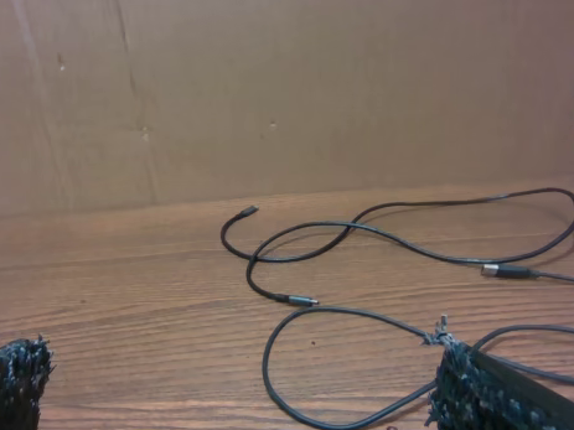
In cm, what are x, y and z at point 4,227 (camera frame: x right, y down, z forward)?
(-44.5, 2.0, 58.8)

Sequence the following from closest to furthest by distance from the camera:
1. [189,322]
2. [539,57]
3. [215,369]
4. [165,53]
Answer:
[215,369]
[189,322]
[165,53]
[539,57]

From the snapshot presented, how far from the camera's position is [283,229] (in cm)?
53.2

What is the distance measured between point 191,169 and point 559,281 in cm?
47.6

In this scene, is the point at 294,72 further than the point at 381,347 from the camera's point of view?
Yes

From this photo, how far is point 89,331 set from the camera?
36.9 cm

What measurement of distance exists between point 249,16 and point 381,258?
355 millimetres

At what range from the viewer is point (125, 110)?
57.0 cm

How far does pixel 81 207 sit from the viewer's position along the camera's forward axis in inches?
24.72

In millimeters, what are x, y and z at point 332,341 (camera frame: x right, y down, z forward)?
(38, 108, 351)

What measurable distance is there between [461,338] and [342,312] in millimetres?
99

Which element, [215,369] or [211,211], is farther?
[211,211]

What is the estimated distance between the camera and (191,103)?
0.573 m

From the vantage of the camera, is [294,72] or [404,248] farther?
[294,72]

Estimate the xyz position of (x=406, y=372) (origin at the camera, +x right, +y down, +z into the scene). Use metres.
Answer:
(0.090, 0.121, 0.319)

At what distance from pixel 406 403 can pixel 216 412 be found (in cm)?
13.5

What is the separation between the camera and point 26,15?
507 millimetres

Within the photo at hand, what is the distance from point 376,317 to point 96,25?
51.0cm

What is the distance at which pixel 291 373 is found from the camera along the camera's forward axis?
0.320 metres

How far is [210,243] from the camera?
0.512m

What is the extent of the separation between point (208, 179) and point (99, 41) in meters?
0.247

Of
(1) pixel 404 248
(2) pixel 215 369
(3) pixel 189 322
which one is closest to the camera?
(2) pixel 215 369

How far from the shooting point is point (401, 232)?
20.11 inches
